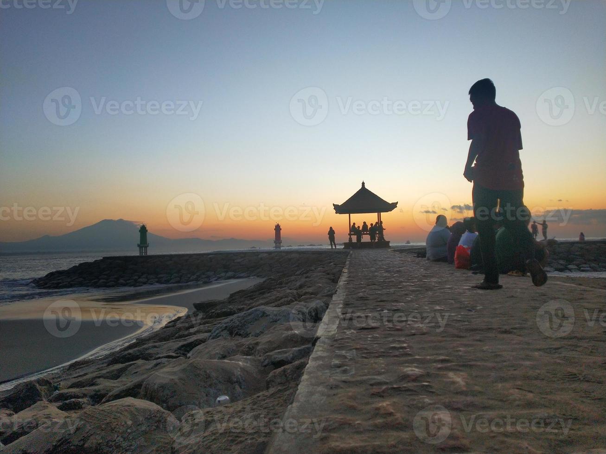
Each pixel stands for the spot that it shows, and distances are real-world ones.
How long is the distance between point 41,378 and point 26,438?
2138mm

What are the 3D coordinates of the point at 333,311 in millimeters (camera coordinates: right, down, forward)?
(264, 727, 3240)

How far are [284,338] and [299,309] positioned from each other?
1.29m

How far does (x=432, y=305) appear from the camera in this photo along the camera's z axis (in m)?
3.31

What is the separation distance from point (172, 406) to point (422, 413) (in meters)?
1.38

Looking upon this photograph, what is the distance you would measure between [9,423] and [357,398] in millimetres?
2293

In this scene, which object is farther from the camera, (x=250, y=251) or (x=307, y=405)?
(x=250, y=251)

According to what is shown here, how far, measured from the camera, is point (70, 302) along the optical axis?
13766 millimetres

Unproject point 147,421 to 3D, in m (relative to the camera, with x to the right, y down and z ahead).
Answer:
(-0.73, 0.92, 1.76)

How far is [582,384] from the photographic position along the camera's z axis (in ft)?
4.90

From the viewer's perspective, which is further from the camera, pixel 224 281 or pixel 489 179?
pixel 224 281

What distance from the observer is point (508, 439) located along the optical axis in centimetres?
111

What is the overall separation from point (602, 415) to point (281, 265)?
18723mm

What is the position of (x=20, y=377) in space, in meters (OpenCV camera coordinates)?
(-3.95, 2.10, 5.23)

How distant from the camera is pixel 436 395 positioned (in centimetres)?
142

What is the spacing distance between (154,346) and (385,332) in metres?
3.70

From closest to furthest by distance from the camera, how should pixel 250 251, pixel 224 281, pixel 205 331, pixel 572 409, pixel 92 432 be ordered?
1. pixel 572 409
2. pixel 92 432
3. pixel 205 331
4. pixel 224 281
5. pixel 250 251

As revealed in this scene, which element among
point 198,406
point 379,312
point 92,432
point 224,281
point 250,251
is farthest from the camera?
point 250,251

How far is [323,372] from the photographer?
1.71 m

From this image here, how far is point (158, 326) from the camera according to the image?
8.27m

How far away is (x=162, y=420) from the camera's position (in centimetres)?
180

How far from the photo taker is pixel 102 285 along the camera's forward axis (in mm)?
20391
